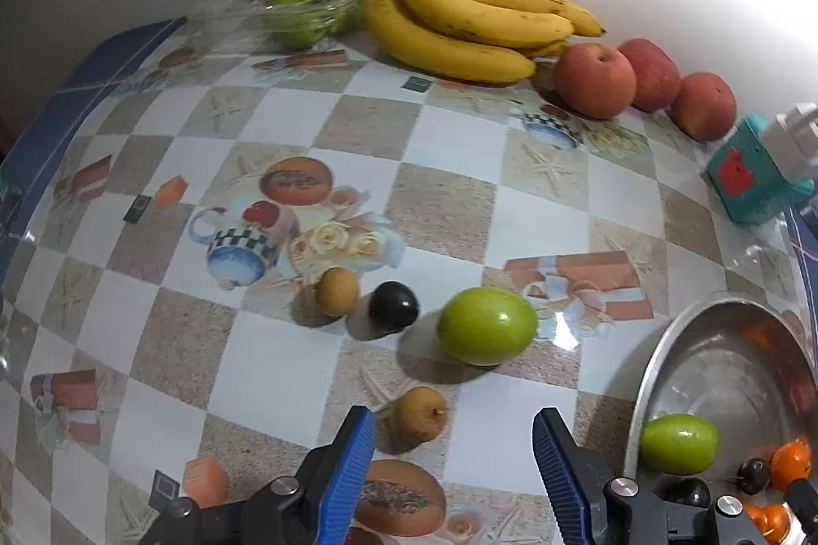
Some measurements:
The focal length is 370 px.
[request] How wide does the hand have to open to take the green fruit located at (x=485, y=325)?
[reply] 4.7 centimetres
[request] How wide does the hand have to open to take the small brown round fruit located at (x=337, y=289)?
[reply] 2.3 centimetres
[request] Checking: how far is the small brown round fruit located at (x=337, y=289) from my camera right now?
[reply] 18.1 centimetres
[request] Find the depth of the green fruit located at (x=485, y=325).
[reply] 17.2 centimetres
